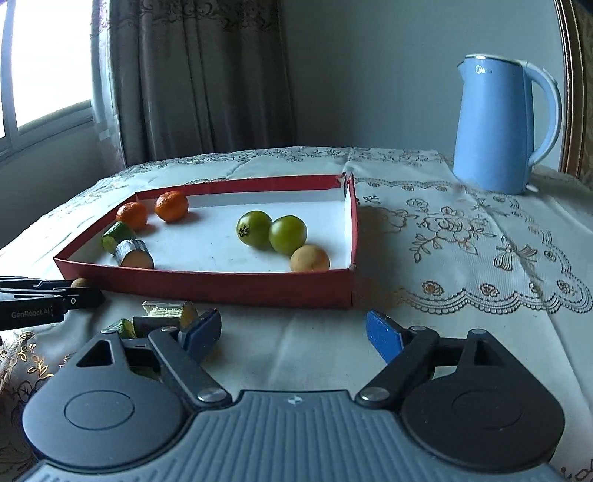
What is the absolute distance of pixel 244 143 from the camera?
1189 mm

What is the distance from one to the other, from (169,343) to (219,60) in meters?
1.130

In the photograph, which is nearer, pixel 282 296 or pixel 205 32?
pixel 282 296

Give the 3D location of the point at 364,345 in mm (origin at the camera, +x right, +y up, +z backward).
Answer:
(45, -61, -163)

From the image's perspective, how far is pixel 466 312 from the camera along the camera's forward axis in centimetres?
17.2

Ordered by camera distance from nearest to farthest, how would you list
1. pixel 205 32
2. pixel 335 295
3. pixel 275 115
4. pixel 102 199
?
pixel 335 295
pixel 102 199
pixel 205 32
pixel 275 115

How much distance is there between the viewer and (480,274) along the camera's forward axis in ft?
0.668

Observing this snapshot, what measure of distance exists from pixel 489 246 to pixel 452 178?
221 mm

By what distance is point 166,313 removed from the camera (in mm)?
155

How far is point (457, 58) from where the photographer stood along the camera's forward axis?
71.2 cm

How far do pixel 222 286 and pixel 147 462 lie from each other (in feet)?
0.513

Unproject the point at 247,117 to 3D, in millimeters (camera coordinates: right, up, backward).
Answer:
(-215, 605, -1181)

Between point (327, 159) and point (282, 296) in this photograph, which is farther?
point (327, 159)

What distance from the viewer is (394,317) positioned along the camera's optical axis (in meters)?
0.180

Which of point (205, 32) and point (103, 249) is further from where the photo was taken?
point (205, 32)

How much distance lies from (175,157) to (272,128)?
56.9 cm

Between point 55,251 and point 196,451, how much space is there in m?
0.451

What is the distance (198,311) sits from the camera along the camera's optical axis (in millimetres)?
196

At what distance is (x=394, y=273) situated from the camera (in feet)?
0.725

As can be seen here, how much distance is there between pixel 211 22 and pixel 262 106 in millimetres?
488

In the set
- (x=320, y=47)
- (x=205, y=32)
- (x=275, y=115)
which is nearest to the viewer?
(x=205, y=32)

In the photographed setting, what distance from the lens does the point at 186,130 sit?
0.904 meters

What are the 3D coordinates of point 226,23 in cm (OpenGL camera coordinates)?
(-29.1, 95.9, -87.6)
